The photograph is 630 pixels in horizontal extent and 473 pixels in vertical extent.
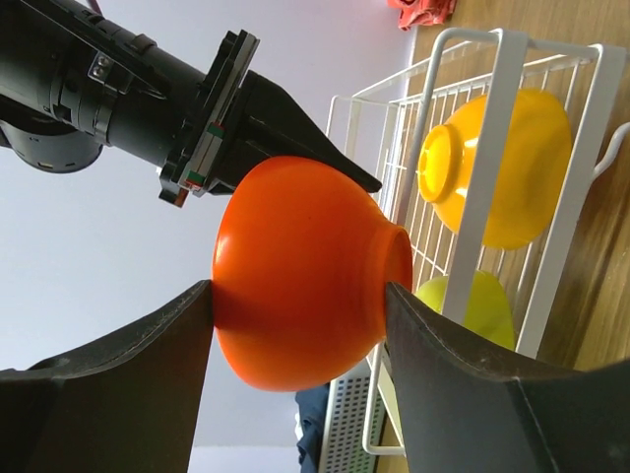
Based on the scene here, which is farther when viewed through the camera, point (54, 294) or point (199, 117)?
point (54, 294)

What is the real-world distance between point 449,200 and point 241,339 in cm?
17.2

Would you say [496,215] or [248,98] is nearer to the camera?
[248,98]

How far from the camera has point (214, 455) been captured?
0.84m

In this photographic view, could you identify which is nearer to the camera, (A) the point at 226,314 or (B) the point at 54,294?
(A) the point at 226,314

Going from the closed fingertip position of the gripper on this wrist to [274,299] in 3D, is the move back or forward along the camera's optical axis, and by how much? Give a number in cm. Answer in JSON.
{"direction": "back", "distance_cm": 1.9}

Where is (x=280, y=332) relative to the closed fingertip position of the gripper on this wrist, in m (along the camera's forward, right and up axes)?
(-0.016, -0.007, -0.013)

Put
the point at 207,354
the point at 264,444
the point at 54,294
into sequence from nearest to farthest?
the point at 207,354
the point at 54,294
the point at 264,444

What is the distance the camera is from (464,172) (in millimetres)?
234

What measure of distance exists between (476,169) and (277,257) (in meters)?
0.12

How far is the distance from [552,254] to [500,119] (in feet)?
0.28

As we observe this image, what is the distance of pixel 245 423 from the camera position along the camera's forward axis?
866mm

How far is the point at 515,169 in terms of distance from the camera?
0.22 meters

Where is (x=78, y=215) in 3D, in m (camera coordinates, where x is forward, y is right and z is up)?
(0.676, -0.423, 0.046)

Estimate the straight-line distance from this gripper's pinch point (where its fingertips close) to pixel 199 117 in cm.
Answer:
9.0

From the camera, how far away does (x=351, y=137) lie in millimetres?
567

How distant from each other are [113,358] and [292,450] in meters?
0.92

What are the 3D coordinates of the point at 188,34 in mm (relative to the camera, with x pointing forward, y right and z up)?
(643, -217, 347)

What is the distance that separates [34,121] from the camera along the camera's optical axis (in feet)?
0.70

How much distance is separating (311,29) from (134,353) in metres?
0.69

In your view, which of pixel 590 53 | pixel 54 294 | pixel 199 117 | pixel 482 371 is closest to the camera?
pixel 482 371

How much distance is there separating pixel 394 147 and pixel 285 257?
620mm

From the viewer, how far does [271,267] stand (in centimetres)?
13.1

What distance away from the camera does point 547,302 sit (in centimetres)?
22.4

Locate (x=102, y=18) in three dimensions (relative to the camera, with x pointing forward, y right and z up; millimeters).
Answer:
(180, -101, 105)

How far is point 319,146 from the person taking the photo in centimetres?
18.7

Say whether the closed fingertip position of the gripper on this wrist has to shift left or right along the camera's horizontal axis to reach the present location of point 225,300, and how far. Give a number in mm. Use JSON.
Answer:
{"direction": "left", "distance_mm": 26}
